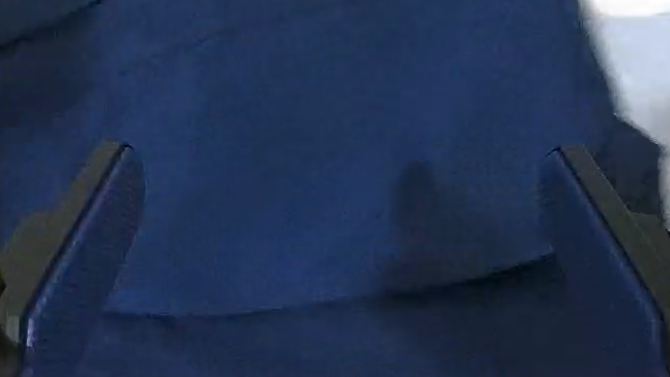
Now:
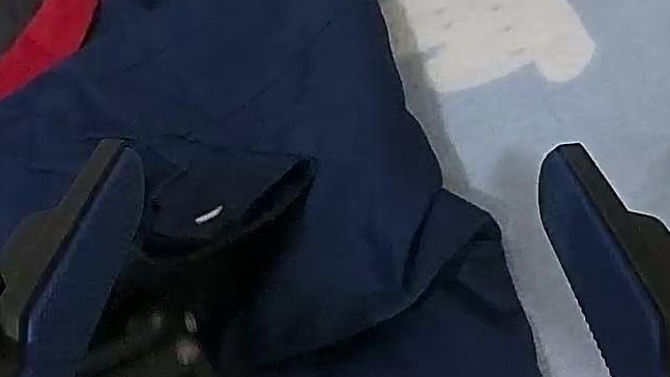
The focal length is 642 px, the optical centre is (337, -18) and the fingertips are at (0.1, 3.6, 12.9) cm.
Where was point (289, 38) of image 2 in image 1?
out of view
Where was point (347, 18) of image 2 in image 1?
out of view
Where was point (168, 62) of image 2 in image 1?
out of view
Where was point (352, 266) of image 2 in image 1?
[508, 190]
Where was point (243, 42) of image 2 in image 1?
out of view
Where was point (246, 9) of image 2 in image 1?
out of view
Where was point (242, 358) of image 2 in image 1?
[371, 284]
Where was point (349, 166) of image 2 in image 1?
[510, 78]
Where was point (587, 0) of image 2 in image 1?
out of view
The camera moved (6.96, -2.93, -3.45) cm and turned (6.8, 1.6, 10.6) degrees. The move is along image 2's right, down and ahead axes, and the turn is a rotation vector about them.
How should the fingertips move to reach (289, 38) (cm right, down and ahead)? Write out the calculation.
Match in image 1: out of view, so can't triangulate
Estimated depth ≈ 35.8 cm
Right of the camera = (x - centre x) · depth / focal length = (289 - 337) · 35.8 / 642 = -2.7 cm
Down from the camera = (y - centre y) · depth / focal length = (38 - (-18)) · 35.8 / 642 = 3.1 cm
Offset = (right, down, depth) - fingertips = (-2.7, 3.1, 35.8) - (0.1, 3.6, 12.9) = (-2.8, -0.5, 22.9) cm
Between the fingers? no
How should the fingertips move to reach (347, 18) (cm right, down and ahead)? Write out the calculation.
Match in image 1: out of view, so can't triangulate
Estimated depth ≈ 34.9 cm
Right of the camera = (x - centre x) · depth / focal length = (347 - 337) · 34.9 / 642 = 0.5 cm
Down from the camera = (y - centre y) · depth / focal length = (18 - (-18)) · 34.9 / 642 = 2.0 cm
Offset = (right, down, depth) - fingertips = (0.5, 2.0, 34.9) - (0.1, 3.6, 12.9) = (0.4, -1.6, 22.0) cm
Between the fingers? no
